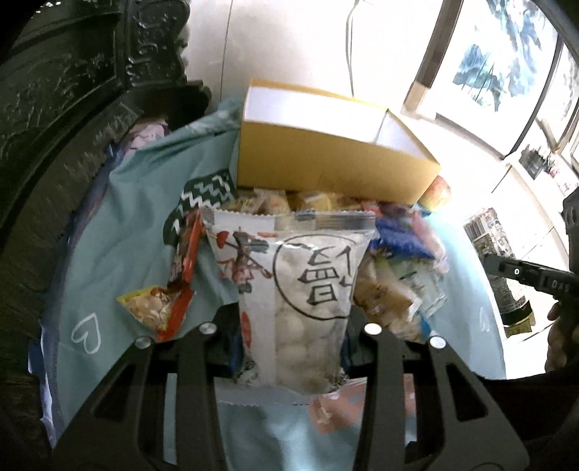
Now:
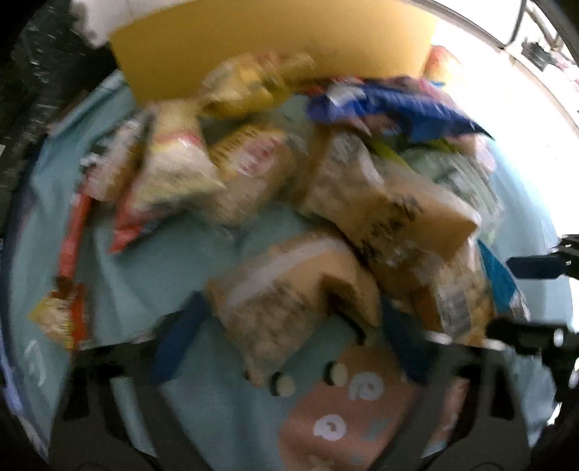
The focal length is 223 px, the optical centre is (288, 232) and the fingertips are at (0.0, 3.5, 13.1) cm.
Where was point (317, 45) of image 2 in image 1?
[361, 178]
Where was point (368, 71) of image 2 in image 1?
[385, 196]
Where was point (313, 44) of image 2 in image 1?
[359, 177]
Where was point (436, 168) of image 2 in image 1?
[406, 268]
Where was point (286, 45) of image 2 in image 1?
[343, 175]
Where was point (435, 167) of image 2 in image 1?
[406, 267]
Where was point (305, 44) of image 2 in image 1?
[354, 177]
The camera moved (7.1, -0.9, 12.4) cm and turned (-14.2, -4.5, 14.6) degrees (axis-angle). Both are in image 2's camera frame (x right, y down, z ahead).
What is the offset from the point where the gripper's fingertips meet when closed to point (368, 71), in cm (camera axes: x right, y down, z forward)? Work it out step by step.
In image 1: (385, 196)
Lens distortion: too large to triangulate
Depth by eye ≈ 18.3 cm
Right of the camera ≈ 8.6 cm
Down from the camera ≈ -17.4 cm
From the fingertips = (right, down, depth) − fingertips = (8.6, -17.4, 18.3) − (0.0, 3.5, 13.1) = (8.6, -20.9, 5.2) cm
Is that point where the fingertips would close? no
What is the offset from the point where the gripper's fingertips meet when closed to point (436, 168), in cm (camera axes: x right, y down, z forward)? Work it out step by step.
In image 1: (406, 268)
Lens distortion: too large to triangulate
Depth by eye ≈ 13.9 cm
Right of the camera ≈ 11.4 cm
Down from the camera ≈ -4.9 cm
From the fingertips = (right, down, depth) − fingertips = (11.4, -4.9, 13.9) − (0.0, 3.5, 13.1) = (11.4, -8.4, 0.8) cm
Is that point where the fingertips would close? no
